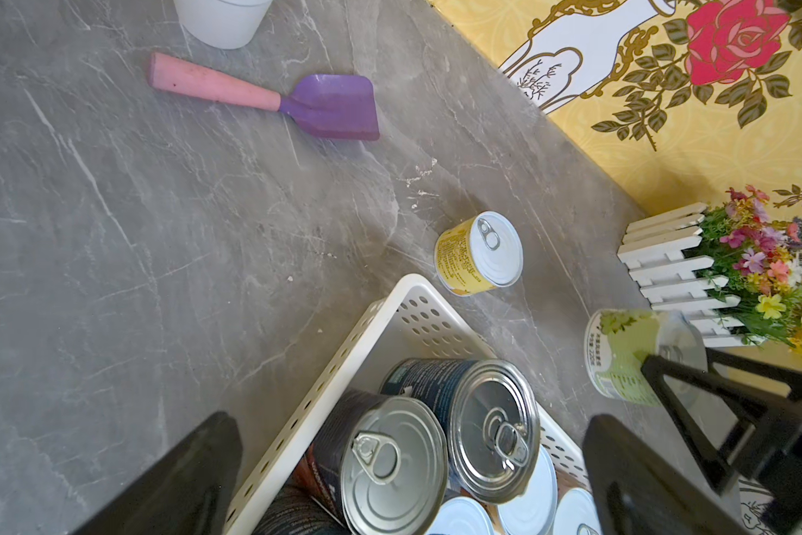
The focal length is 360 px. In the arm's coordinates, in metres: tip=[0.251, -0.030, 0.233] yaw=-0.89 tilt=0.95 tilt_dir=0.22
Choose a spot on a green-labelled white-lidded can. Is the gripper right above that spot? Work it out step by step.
Green-labelled white-lidded can: at (620, 355)
Where the gripper would land: (247, 390)
Offset right in the picture ≈ 0.261 m
Offset up in the picture ≈ 0.022 m
Picture right, in the arm's axes = (cos(yaw), sin(yaw)) = (cos(-0.89), sin(-0.89)) = (0.629, -0.777)
Picture up, in the arm's axes = (-sin(yaw), cos(yaw)) = (0.777, 0.629)
Move = offset right · picture right + offset up · picture up = 0.261 · (0.629, -0.777) + 0.022 · (0.777, 0.629) = (0.181, -0.189) m
Target = tip + move = (0.251, -0.030) + (0.181, -0.189) = (0.432, -0.219) m
Length of the move = √(0.181² + (-0.189)²) = 0.262 m
Lined up (within 0.02 m)? 0.262 ≥ 0.02, so no
